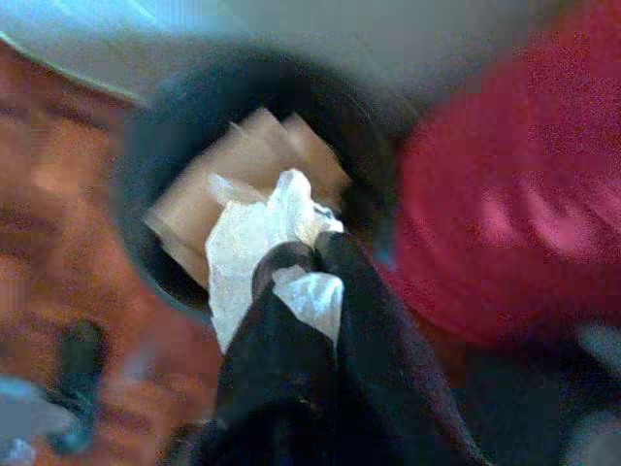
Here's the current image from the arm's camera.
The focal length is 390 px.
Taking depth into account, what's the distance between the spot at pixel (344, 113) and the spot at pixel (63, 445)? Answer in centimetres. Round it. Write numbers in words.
Sixty-five centimetres.
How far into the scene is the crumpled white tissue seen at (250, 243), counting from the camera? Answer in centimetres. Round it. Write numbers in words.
Eleven centimetres.
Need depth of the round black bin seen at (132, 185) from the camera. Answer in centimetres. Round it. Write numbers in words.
Forty-three centimetres.
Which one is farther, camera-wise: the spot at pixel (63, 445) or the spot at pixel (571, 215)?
The spot at pixel (63, 445).
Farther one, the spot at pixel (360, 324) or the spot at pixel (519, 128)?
The spot at pixel (519, 128).
